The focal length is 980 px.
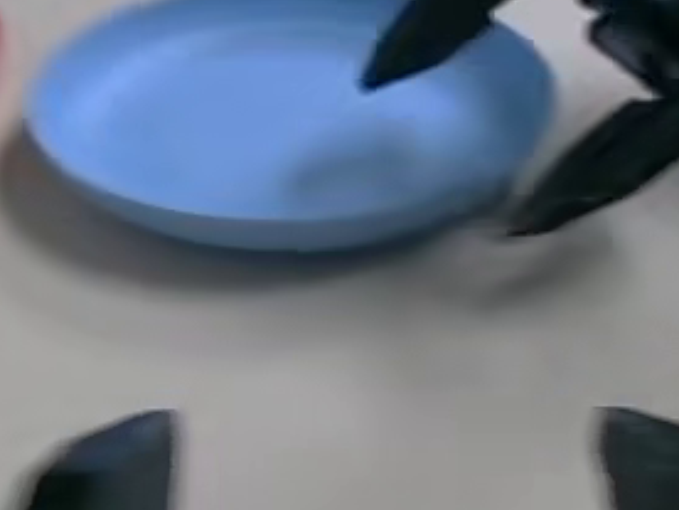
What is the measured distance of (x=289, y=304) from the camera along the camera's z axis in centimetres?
30.2

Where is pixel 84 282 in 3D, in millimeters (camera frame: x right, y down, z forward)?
(-82, 9, 312)

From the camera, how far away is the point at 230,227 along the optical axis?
0.986 ft

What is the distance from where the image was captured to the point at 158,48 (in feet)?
1.430

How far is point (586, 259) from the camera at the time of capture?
1.057ft

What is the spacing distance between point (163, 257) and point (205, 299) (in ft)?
0.093

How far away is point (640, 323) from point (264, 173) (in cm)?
14.1

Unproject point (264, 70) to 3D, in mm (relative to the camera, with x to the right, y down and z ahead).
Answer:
(-33, -79, 428)

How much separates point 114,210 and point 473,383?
0.127 meters

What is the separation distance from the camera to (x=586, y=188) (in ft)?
0.924

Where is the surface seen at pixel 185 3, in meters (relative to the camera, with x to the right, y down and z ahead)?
(-0.069, -0.112, 0.446)

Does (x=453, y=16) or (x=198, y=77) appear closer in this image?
(x=453, y=16)

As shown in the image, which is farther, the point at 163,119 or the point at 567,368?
the point at 163,119

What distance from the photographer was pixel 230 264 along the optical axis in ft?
1.046

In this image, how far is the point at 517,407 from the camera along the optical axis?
26.6 cm

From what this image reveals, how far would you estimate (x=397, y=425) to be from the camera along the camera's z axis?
10.22 inches

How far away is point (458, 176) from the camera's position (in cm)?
34.3

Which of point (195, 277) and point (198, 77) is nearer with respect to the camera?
point (195, 277)

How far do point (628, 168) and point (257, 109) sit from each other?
16.7cm

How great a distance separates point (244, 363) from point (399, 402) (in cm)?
4.7

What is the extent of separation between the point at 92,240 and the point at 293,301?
78 mm
